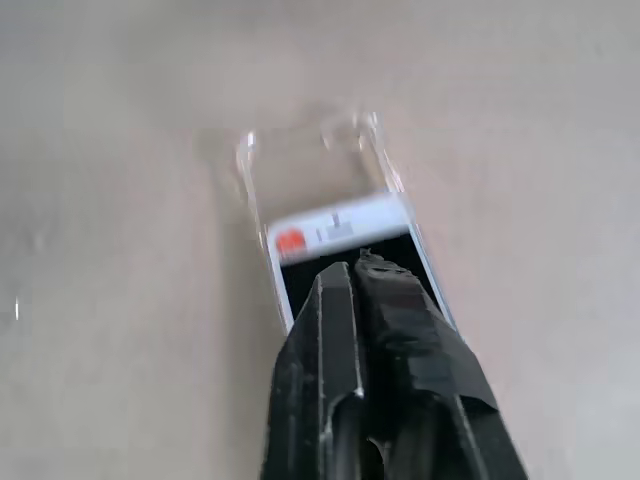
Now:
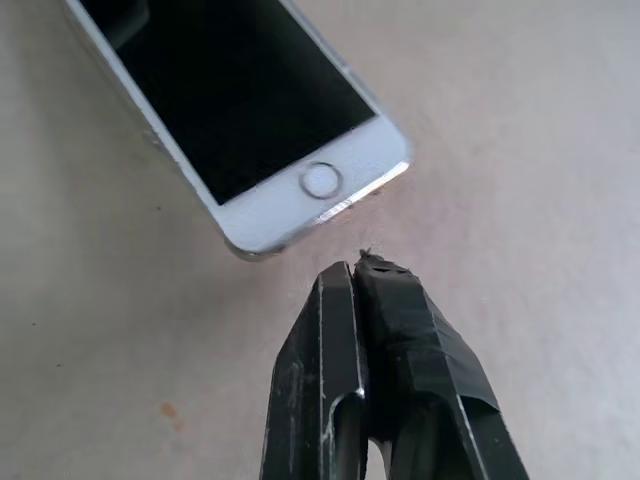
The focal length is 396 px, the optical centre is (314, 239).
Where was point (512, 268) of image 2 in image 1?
out of view
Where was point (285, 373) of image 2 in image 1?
on the gripper
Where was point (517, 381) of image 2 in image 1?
out of view
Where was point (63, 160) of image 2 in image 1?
[235, 384]
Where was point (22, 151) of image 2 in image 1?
[208, 364]
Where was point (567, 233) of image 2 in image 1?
out of view
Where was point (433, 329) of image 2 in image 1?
on the gripper
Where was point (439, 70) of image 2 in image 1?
[590, 375]
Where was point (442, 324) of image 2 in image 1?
on the gripper
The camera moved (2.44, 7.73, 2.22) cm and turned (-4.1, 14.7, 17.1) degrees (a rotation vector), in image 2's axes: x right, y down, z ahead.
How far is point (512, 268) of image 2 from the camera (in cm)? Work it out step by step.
Match in image 1: out of view, so can't triangulate
Estimated depth ≈ 13.4 cm
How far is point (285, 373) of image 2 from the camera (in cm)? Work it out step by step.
Match in image 1: it moves with the camera, so can't triangulate
Estimated depth ≈ 6.2 cm
